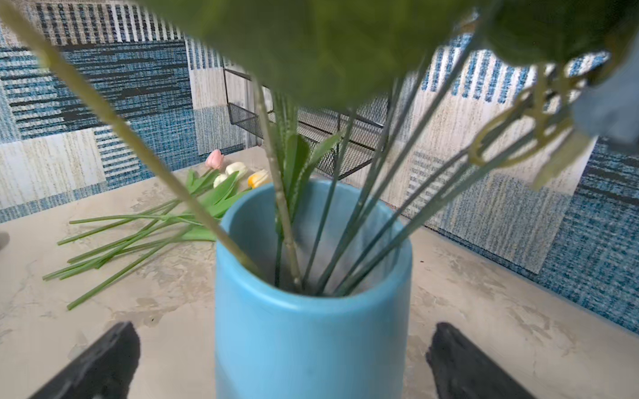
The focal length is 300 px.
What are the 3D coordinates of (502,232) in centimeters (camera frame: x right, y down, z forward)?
(25.2, 4.1, 46.5)

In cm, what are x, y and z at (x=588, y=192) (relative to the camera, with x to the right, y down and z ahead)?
(30.4, -1.1, 38.9)

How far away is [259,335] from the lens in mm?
89

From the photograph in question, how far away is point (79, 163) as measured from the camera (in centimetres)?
54.7

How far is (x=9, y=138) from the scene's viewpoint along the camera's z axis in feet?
1.502

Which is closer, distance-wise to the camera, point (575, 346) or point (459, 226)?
point (575, 346)

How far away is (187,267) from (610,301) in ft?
1.682

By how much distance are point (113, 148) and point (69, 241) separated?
0.776 ft

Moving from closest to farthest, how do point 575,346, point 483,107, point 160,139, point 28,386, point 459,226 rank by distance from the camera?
point 28,386, point 575,346, point 483,107, point 459,226, point 160,139

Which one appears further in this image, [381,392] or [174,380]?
[174,380]

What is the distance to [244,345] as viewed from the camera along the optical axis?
93 millimetres

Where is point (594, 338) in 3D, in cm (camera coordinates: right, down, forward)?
(28.0, 13.1, 36.3)

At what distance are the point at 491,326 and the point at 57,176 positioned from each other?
72.9 cm

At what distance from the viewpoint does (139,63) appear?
0.557m

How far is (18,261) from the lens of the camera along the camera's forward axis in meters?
0.375

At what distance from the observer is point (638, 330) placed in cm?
40.0

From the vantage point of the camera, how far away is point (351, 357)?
0.309ft

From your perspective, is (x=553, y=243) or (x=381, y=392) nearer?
(x=381, y=392)

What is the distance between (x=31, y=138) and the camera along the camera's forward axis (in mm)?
479

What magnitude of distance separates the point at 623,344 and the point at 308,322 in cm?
42.8

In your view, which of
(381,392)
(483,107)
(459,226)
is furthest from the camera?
(459,226)

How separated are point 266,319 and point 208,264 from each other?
13.70 inches
